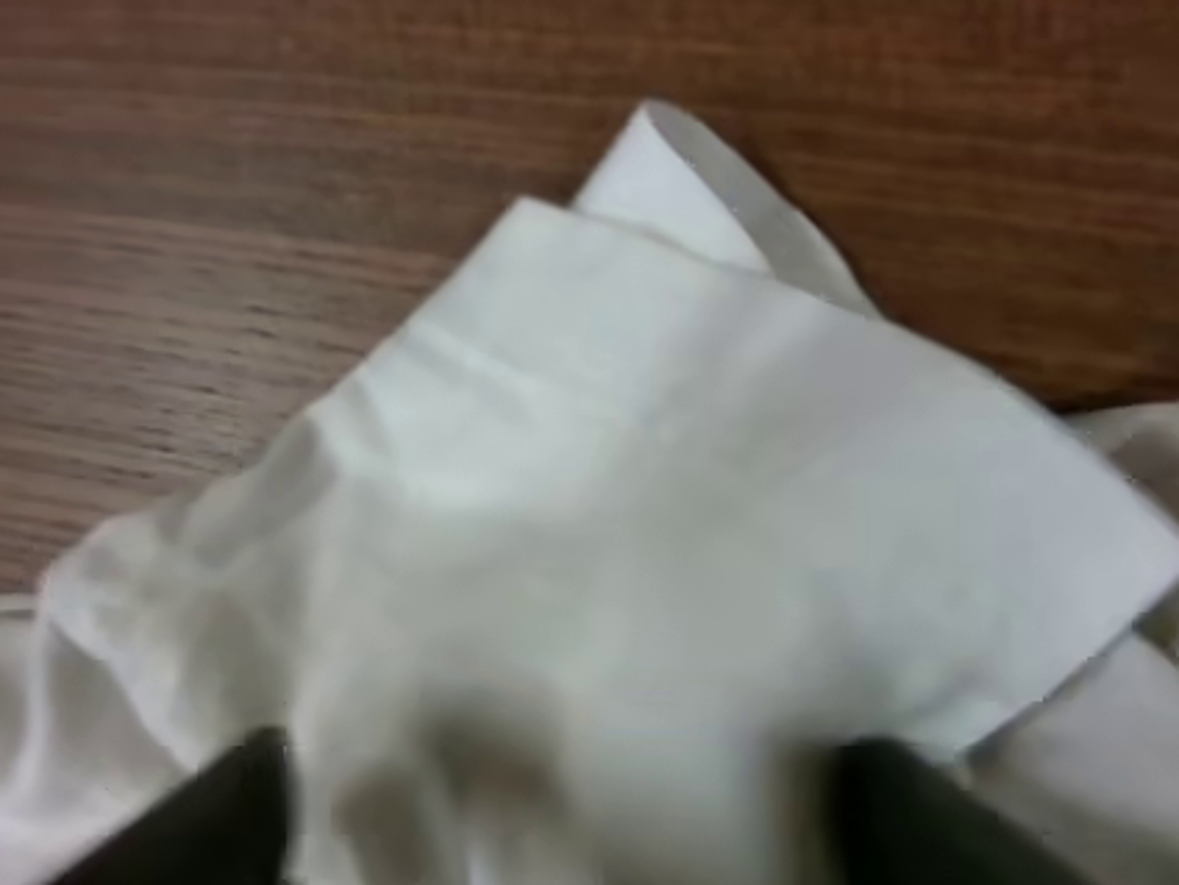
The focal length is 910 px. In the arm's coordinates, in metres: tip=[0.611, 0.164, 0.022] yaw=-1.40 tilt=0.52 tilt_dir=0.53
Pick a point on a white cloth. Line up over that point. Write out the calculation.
White cloth: pixel (668, 532)
Going straight down, the gripper lands at: (614, 734)
Offset right in the picture: about 0.006 m
Offset up in the picture: about 0.024 m
Picture right, in the arm's axes = (cos(yaw), sin(yaw)) = (cos(-1.40), sin(-1.40)) = (0.170, -0.985)
Picture up, in the arm's axes = (-sin(yaw), cos(yaw)) = (0.985, 0.170)
Move = offset right * picture right + offset up * picture up = 0.006 * (0.170, -0.985) + 0.024 * (0.985, 0.170) = (0.025, -0.002) m
New position = tip + move = (0.611, 0.164) + (0.025, -0.002) = (0.636, 0.162) m
Length of the move = sqrt(0.025^2 + (-0.002)^2) = 0.025 m
Already lined up (within 0.02 m)? 0.025 >= 0.02, so no
